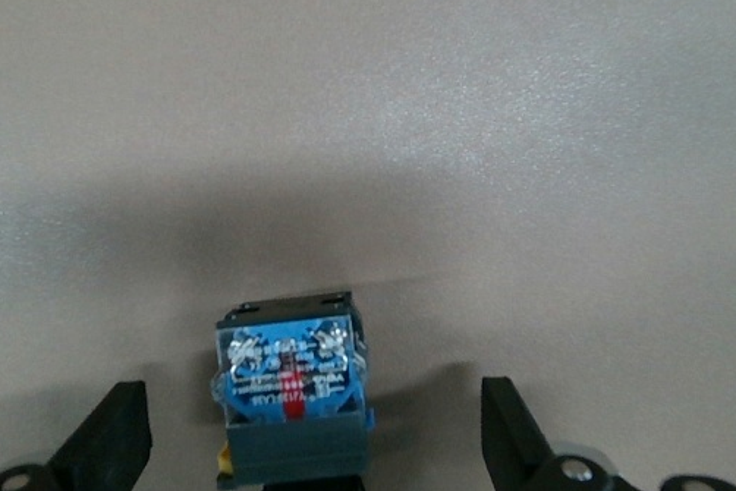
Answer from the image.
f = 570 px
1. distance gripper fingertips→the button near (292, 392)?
1.2 in
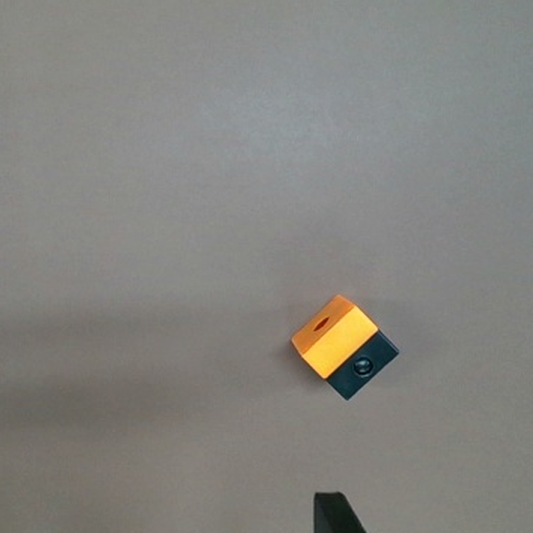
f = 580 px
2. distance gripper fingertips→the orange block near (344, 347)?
16.9 in
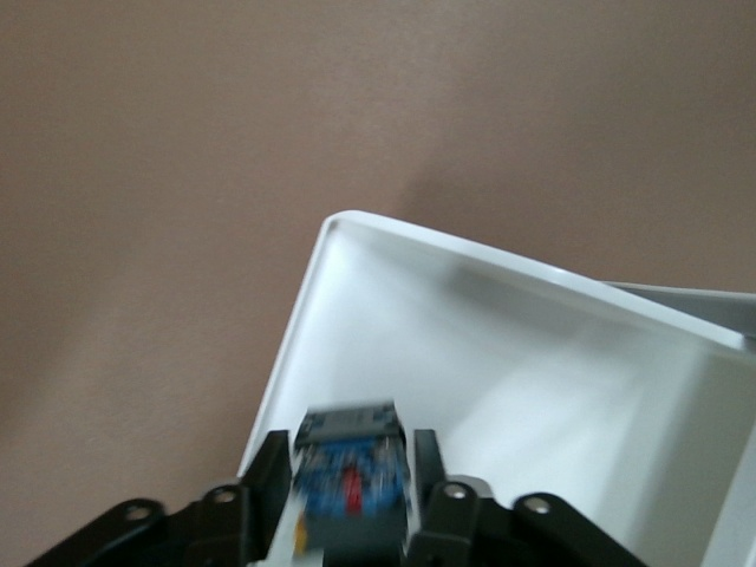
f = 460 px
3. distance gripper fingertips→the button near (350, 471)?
1.1 in
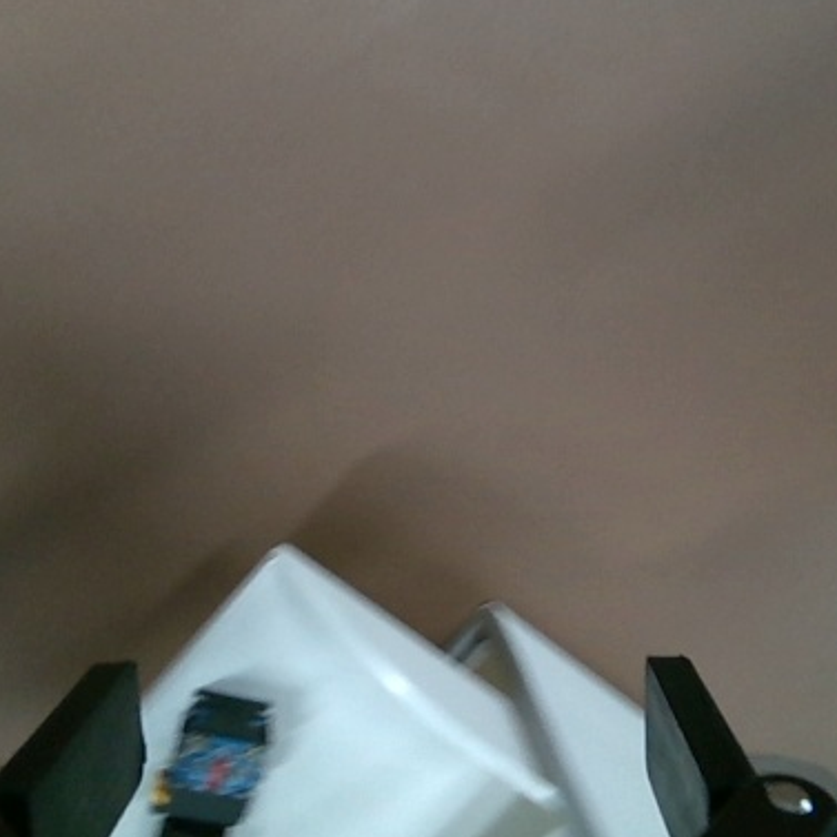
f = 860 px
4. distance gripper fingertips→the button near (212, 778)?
9.9 in
